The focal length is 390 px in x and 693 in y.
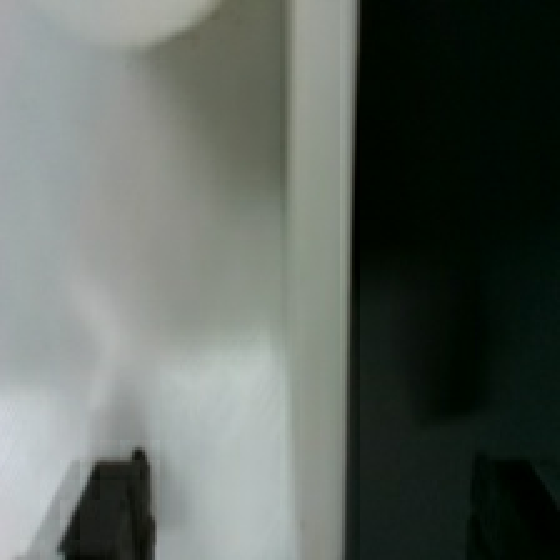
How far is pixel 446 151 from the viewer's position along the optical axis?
7.9 centimetres

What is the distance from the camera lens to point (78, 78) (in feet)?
0.225

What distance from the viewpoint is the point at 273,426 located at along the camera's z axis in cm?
8.7

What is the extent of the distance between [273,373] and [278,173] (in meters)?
0.024

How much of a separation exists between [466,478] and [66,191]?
87mm

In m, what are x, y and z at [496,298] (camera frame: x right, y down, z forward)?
(0.047, 0.003, 0.088)

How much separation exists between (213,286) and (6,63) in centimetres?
4.1

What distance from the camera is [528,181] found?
8.3cm

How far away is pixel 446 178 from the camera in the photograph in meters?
0.081

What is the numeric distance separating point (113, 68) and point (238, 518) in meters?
0.059

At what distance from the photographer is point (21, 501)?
0.280ft

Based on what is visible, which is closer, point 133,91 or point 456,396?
point 133,91

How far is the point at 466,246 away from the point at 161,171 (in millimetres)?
63

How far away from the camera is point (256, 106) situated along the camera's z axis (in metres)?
0.072

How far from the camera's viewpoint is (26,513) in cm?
8.6

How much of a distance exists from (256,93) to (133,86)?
2.2cm

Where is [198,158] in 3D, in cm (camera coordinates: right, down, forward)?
(-1.6, -1.2, 7.3)

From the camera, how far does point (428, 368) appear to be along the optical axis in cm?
9.0

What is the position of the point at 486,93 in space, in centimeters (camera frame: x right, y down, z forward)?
(4.0, -2.0, 7.8)
